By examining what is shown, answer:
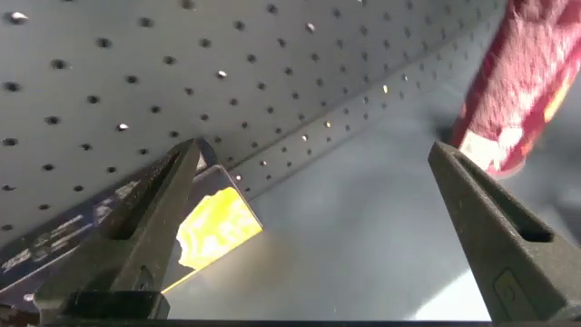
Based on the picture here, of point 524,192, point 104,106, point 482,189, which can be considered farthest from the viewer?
point 524,192

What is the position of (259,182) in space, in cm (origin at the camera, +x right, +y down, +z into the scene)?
(-3.0, 1.4, 29.2)

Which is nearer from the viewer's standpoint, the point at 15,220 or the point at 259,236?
the point at 15,220

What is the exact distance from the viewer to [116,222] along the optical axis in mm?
81

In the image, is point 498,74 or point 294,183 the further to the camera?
point 294,183

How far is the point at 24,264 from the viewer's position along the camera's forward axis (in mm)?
183

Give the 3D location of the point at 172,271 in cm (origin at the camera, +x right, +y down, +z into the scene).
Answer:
(-9.8, 8.7, 24.8)

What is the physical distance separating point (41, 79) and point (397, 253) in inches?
10.27

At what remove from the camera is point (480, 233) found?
89 millimetres

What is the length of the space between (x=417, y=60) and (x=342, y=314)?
0.823ft

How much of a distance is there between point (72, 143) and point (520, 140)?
0.308m

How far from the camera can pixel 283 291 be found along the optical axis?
0.241 metres

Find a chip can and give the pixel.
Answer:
[522,92]

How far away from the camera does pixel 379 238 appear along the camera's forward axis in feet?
0.831

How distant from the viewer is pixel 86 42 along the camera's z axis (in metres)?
0.151

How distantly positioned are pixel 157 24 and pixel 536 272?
19.2cm

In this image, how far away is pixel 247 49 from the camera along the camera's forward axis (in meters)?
0.200

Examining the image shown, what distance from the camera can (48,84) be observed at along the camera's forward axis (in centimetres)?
15.3
